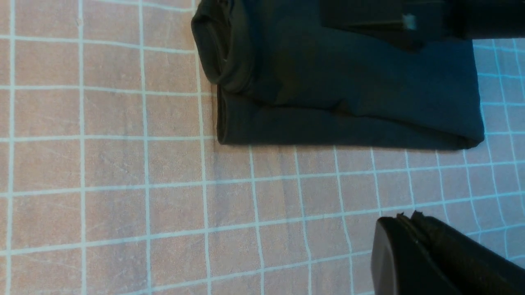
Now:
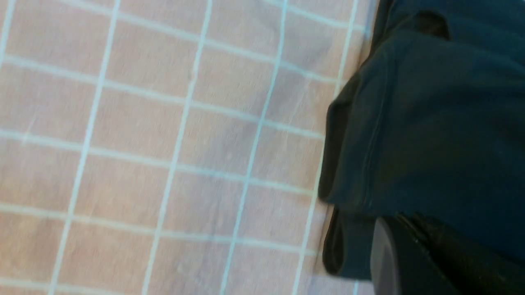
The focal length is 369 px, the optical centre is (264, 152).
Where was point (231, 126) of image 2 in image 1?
[119, 54]
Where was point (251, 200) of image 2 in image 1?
[151, 105]
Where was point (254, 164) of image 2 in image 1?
[146, 79]
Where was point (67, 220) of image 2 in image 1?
[10, 138]
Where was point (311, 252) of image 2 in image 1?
[209, 137]
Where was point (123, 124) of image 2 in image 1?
[35, 64]
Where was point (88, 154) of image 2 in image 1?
[15, 91]
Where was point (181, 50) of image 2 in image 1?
[66, 6]
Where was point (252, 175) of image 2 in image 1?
[146, 89]
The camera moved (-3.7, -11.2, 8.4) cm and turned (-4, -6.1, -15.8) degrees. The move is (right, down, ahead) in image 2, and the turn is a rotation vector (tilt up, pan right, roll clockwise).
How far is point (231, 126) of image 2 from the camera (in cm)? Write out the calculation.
Match in image 1: (119, 54)
Lens distortion: small
With the camera's turn undone = (119, 54) rotated by (4, 6.1, 15.8) degrees = (194, -1)
Shift in y = -1 - 126 = -127 px
Pixels from centre = -1 - 152 = -153 px
Depth = (focal length * move down - pixels from centre * move ahead) / shift = (369 * (-11.2) - (-153) * 8.4) / (-127) = (-4132.8 - (-1285.2)) / (-127) = -2847.6 / (-127) = 22.4 cm
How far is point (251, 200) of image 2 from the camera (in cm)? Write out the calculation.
Match in image 1: (151, 105)
Lens distortion: small
With the camera's turn undone = (151, 105) rotated by (4, 6.1, 15.8) degrees = (211, 57)
Shift in y = 57 - 200 = -143 px
Pixels from centre = 57 - 152 = -95 px
Depth = (focal length * move down - pixels from centre * move ahead) / shift = (369 * (-11.2) - (-95) * 8.4) / (-143) = (-4132.8 - (-798)) / (-143) = -3334.8 / (-143) = 23.3 cm
